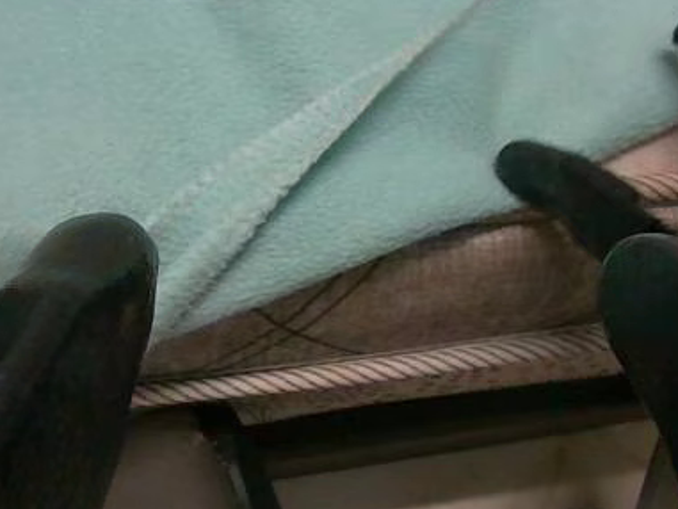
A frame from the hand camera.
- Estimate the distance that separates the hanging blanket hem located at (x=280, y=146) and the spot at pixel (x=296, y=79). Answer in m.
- 0.025 m
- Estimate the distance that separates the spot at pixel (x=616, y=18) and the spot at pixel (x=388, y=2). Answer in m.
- 0.081 m
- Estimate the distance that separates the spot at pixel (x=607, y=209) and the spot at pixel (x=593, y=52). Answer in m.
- 0.077 m
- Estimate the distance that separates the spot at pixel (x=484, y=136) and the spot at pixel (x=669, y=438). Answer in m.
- 0.145 m
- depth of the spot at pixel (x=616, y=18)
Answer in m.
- 0.246 m
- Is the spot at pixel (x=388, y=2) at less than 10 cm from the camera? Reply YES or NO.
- NO
